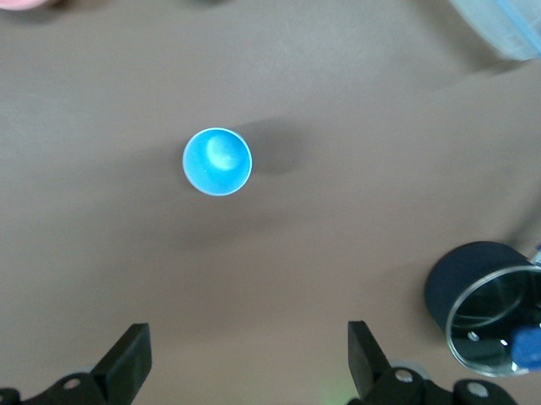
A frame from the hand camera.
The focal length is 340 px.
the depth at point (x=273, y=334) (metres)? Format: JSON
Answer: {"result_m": 0.54}
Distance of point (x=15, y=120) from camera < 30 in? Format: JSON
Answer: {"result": true}
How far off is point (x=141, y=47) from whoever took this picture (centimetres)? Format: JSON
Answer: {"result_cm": 40}
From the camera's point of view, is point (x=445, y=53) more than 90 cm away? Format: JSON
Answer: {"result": false}
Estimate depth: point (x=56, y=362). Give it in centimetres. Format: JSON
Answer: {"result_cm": 56}
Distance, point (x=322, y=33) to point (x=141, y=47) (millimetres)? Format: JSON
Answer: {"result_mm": 218}
